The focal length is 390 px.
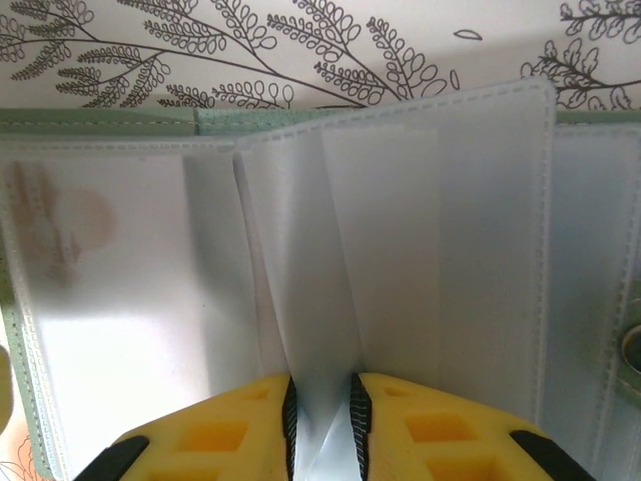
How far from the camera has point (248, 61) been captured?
8.1cm

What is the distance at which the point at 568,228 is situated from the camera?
0.071 metres

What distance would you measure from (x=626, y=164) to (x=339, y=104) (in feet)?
0.176

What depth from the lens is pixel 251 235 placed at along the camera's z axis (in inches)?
3.21

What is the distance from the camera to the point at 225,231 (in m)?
0.082

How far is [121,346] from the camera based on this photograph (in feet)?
0.312

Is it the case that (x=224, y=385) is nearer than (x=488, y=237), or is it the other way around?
(x=488, y=237)

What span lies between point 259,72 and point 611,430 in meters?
0.104

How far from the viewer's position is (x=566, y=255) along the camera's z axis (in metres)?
0.072

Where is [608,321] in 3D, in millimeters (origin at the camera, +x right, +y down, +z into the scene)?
(55, 16, 75)

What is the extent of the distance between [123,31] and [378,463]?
0.328 ft

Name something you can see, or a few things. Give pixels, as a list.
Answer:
- clear plastic sleeve [310, 301]

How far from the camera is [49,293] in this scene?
0.309 ft

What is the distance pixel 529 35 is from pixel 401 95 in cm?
2.4

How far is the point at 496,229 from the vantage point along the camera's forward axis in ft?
0.238

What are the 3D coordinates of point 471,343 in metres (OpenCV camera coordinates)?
(0.030, 0.021, 0.080)
